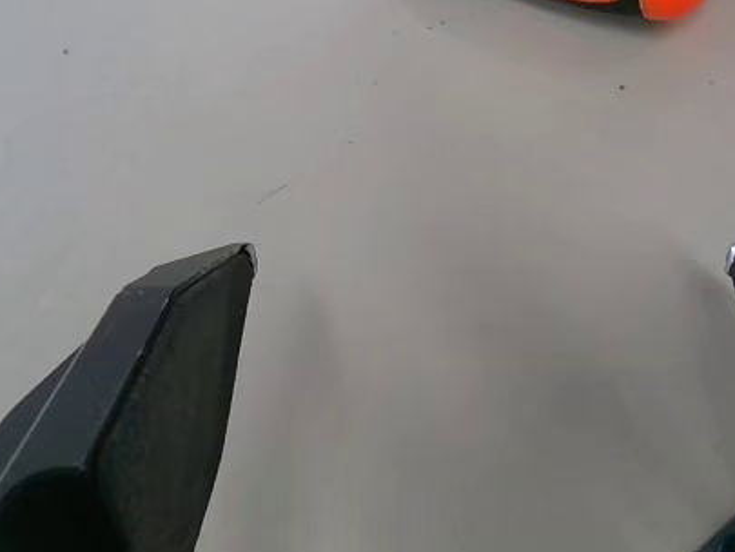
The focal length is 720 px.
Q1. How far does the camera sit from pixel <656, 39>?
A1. ~0.146 m

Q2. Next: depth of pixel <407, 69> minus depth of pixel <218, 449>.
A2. ~0.069 m

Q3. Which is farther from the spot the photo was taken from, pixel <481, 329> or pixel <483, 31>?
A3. Pixel <483, 31>

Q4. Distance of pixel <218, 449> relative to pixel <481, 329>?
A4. ~0.049 m

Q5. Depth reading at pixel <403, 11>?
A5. ~0.169 m

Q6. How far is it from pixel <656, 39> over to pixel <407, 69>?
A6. ~0.055 m

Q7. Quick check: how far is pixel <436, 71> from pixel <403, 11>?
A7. ~0.023 m

